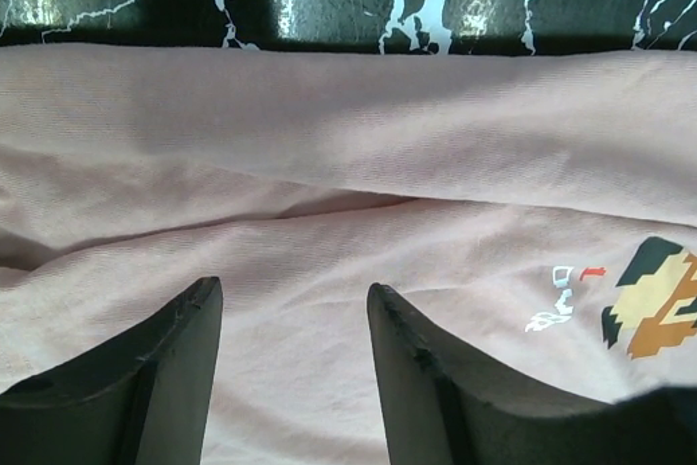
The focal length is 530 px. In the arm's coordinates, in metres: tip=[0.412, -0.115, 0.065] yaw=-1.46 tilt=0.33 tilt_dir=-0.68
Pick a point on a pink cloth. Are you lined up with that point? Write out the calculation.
Pink cloth: at (55, 186)
Spot straight below the gripper: (269, 216)
Gap right in the picture ~ -0.064 m
Gap up in the picture ~ 0.019 m
Picture right, in the arm's axes = (cos(yaw), sin(yaw)) = (cos(-1.46), sin(-1.46)) = (0.111, -0.994)
Picture up, in the arm's axes = (-sin(yaw), cos(yaw)) = (0.994, 0.111)
Move = gap right * picture right + gap up * picture up = -0.064 * (0.111, -0.994) + 0.019 * (0.994, 0.111) = (0.012, 0.066) m
Goal = tip + move = (0.412, -0.115) + (0.012, 0.066) = (0.424, -0.049) m
Length of the move = sqrt(0.012**2 + 0.066**2) = 0.067 m
Lined up (within 0.02 m)? 0.067 >= 0.02, so no
